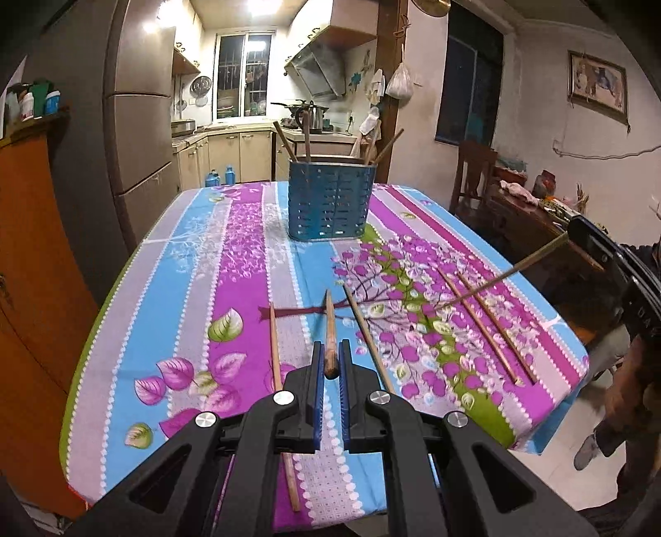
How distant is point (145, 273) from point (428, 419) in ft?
1.424

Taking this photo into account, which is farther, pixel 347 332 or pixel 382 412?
pixel 347 332

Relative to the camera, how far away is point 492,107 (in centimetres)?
155.7

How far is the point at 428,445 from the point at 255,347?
0.755 feet

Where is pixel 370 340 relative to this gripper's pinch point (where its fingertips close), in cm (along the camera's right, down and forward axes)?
(4.6, 3.3, 15.0)

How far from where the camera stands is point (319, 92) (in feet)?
7.055

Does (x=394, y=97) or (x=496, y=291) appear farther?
(x=394, y=97)

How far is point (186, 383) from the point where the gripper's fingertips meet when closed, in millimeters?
181

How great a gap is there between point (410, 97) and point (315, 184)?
1474 mm

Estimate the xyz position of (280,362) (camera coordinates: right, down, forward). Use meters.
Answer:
(-0.051, 0.084, 0.252)

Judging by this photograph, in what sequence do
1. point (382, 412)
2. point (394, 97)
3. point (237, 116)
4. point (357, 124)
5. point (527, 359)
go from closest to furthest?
1. point (382, 412)
2. point (527, 359)
3. point (394, 97)
4. point (357, 124)
5. point (237, 116)

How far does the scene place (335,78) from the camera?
1.780 meters

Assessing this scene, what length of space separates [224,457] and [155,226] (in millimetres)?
567

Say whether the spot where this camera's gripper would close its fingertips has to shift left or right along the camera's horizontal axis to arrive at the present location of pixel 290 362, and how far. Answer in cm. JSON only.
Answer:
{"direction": "left", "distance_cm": 4.0}

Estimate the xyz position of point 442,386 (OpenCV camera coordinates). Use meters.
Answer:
(0.121, 0.113, 0.238)

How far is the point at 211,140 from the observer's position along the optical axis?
2.465 metres

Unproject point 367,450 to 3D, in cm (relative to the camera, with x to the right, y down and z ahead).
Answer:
(1.2, 5.4, 6.7)

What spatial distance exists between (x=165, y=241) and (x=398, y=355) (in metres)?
0.457

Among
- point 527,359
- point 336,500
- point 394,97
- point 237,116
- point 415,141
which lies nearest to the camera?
point 336,500

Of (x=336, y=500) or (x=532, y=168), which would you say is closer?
(x=336, y=500)

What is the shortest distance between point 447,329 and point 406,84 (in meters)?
1.576

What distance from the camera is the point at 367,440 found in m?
0.066

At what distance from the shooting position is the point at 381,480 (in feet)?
0.528

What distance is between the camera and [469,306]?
0.337 meters

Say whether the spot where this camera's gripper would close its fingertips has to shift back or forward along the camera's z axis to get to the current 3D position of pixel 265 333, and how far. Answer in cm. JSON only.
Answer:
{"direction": "forward", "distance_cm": 15.0}

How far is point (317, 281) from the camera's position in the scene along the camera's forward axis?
1.189ft

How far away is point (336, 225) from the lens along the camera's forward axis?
1.462ft
